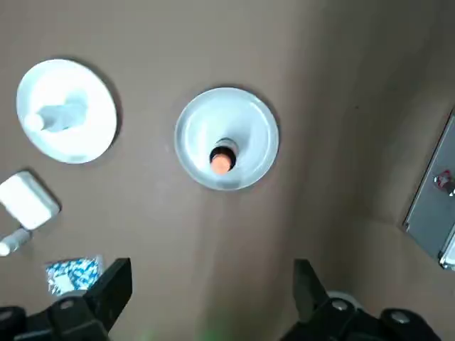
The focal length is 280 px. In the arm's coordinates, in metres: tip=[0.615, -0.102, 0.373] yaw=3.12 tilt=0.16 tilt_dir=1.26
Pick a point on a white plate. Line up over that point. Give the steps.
White plate: pixel (229, 113)
Going straight down, the gripper lands at: (235, 152)
Error right in the picture ≈ -0.012 m
Error up in the picture ≈ 0.060 m
Picture right, in the arm's axes = (cos(yaw), sin(yaw)) = (cos(3.12), sin(3.12)) = (-1.000, 0.022)
Picture up, in the arm's axes = (-sin(yaw), cos(yaw)) = (-0.022, -1.000)
Move = error right × picture right + error up × picture up = -0.012 × (-1.000, 0.022) + 0.060 × (-0.022, -1.000) = (0.011, -0.060) m
Target = tip + move = (0.615, -0.102) + (0.011, -0.060) = (0.626, -0.162) m
Length of the move = √(0.011² + (-0.060)²) = 0.061 m
Lined up already (within 0.02 m)? 0.061 ≥ 0.02, so no
